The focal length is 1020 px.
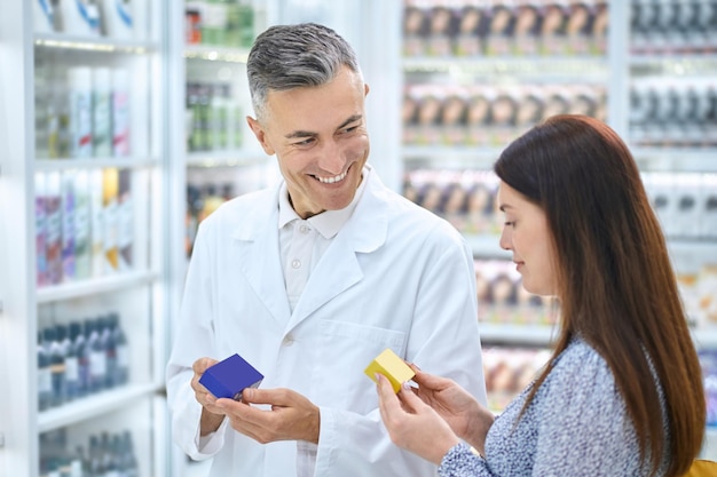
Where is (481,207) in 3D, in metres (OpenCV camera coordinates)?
(0.67, -0.17, 5.55)

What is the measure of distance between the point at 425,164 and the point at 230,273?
383cm

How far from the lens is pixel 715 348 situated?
518 cm

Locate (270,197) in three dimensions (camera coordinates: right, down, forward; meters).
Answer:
(-0.19, -0.09, 2.18)

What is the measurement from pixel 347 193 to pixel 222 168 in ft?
9.23

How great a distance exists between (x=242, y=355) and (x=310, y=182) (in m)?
0.38

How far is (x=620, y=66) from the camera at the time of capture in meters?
5.18

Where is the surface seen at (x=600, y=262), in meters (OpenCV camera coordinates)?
(0.35, 0.03, 1.47)

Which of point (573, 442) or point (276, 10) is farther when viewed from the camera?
point (276, 10)

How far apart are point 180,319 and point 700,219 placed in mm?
3686

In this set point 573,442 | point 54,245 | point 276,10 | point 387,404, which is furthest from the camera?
point 276,10

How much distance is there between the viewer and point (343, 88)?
1906 millimetres

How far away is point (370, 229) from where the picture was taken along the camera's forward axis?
6.67ft

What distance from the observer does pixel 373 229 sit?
2031mm

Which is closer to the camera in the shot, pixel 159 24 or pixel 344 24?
pixel 159 24

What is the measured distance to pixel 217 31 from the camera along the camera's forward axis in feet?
14.5

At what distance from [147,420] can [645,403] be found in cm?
308

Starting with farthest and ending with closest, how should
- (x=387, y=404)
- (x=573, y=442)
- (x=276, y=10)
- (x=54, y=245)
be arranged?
(x=276, y=10) → (x=54, y=245) → (x=387, y=404) → (x=573, y=442)

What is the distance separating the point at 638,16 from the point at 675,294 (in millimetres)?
3979

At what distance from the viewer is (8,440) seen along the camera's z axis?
3.20m

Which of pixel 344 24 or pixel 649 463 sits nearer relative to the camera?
pixel 649 463

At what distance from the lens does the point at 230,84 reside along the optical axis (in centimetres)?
469

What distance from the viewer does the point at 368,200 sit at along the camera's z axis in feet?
6.79
